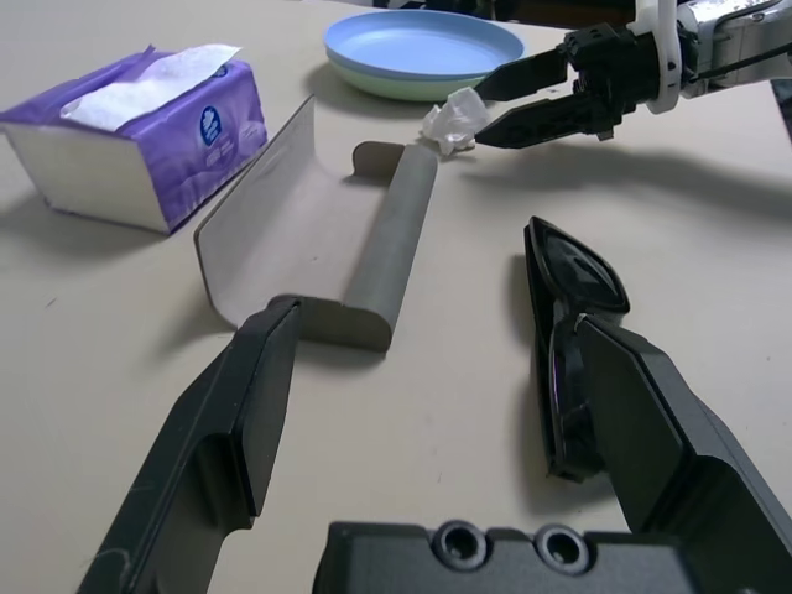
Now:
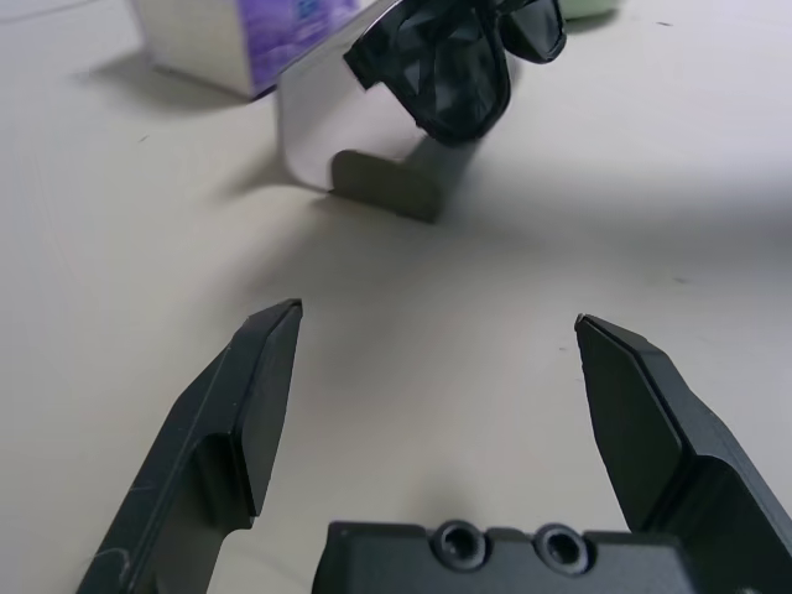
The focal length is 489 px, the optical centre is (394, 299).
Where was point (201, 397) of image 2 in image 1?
on the gripper
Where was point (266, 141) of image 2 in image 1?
[192, 282]
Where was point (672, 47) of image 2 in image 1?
hidden
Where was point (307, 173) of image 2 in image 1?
[242, 315]
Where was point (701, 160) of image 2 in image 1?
[621, 231]
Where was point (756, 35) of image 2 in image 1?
hidden
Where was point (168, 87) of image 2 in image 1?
[73, 231]
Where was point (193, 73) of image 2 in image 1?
[100, 213]
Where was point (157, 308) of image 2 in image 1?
[95, 523]
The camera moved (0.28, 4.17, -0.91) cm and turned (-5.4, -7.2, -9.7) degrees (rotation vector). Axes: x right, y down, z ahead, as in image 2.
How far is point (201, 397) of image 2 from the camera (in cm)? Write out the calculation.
Match in image 1: it moves with the camera, so can't triangulate
Depth by eye ≈ 8.3 cm
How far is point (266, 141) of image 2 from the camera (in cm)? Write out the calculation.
Match in image 1: (192, 282)
Lens distortion: small
Corrected for the turn = (192, 282) rotated by (5.4, 7.2, 9.7) degrees = (268, 210)
Disparity in y = 210 − 141 = 69 px
Pixels from centre = 210 − 299 = -89 px
Depth = (focal length × move down − pixels from centre × move ahead) / disparity = (489 × 4.17 − (-89) × (-0.91)) / 69 = (2039.13 − 80.99) / 69 = 1958.14 / 69 = 28.4 cm
